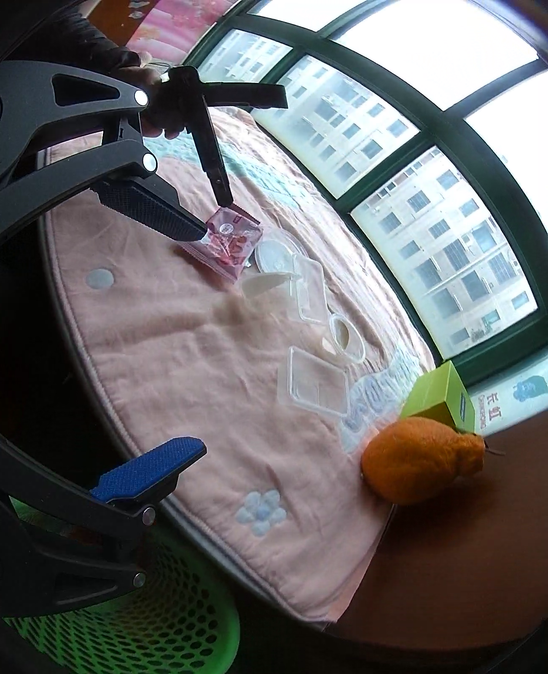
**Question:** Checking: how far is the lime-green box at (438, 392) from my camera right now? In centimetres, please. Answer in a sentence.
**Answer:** It's roughly 36.5 centimetres from the lens.

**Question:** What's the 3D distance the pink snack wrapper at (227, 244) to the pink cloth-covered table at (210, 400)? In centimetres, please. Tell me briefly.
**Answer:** Best guess: 18.3 centimetres.

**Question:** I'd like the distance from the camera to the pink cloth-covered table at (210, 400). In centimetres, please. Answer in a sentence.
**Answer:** The camera is 19.9 centimetres from the pink cloth-covered table at (210, 400).

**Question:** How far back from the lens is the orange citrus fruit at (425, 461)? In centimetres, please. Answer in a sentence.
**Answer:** The orange citrus fruit at (425, 461) sits about 21.1 centimetres away.

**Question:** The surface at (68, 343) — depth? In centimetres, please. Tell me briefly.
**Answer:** 14.8 centimetres.

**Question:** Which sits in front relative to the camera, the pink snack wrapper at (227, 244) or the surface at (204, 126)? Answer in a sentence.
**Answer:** It looks like the surface at (204, 126) is nearer.

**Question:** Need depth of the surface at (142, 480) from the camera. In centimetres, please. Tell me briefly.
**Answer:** 6.9 centimetres from the camera.

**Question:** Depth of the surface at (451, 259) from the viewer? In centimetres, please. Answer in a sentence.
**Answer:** Its depth is about 59.9 centimetres.

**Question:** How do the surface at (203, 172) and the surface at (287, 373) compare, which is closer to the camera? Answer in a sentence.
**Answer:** It looks like the surface at (287, 373) is nearer.

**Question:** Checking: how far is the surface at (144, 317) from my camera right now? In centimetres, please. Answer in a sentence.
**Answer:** The depth is 19.3 centimetres.

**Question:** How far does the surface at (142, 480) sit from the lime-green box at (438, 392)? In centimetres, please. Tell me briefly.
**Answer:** Best guess: 43.3 centimetres.

